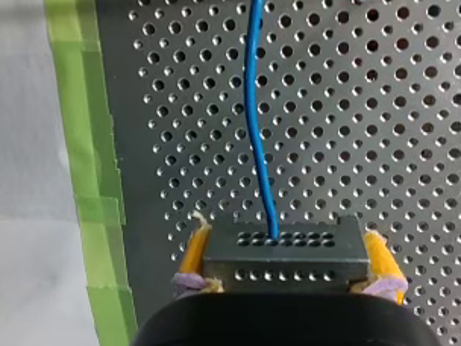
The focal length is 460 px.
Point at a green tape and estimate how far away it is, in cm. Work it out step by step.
Location: (84, 134)
Edge pixels: (70, 166), (114, 159)
Size in pixels = sqrt((114 - 70)**2 + (166 - 159)**2) = 45 px
Physical size ~ 4.0 cm
Distance = focal length * physical size / size in pixels = 460 * 4.0 / 45 = 40.9 cm
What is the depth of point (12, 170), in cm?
40.1
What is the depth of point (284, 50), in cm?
33.3
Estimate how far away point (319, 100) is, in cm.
34.3
